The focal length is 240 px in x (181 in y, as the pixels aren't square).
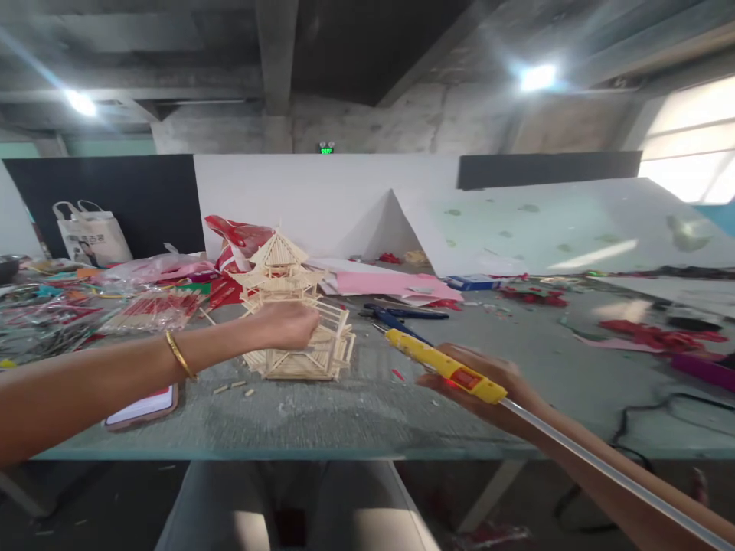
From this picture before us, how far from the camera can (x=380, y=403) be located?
34.2 centimetres

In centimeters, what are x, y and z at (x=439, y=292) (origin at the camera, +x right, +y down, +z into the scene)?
(17.0, 5.9, 71.5)

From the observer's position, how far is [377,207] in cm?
113.2

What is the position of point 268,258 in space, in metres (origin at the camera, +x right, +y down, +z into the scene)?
(-0.204, -0.048, 0.480)

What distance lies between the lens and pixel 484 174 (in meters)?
1.270

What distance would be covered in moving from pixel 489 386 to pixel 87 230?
126.9cm

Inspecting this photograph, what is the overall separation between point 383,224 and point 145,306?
1000mm

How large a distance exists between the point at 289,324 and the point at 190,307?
0.432m

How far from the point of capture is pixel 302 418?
0.940ft

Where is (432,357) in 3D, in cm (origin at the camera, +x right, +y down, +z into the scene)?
(5.6, 10.1, 26.0)

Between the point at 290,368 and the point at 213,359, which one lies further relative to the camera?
the point at 290,368

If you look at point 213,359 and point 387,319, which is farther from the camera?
point 387,319

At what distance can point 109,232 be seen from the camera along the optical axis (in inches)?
27.82

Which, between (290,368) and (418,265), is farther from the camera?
(418,265)

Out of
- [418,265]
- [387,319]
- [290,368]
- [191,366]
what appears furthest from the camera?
[418,265]

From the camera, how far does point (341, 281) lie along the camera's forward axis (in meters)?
0.737

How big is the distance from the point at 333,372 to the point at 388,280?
0.459m

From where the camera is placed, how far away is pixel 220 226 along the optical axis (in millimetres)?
664

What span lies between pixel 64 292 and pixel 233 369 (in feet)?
2.330

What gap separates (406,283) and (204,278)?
0.646 metres

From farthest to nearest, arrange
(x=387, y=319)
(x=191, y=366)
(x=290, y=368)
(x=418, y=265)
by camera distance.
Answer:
(x=418, y=265)
(x=387, y=319)
(x=290, y=368)
(x=191, y=366)

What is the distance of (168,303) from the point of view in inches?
18.65

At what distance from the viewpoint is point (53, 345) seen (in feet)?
0.912
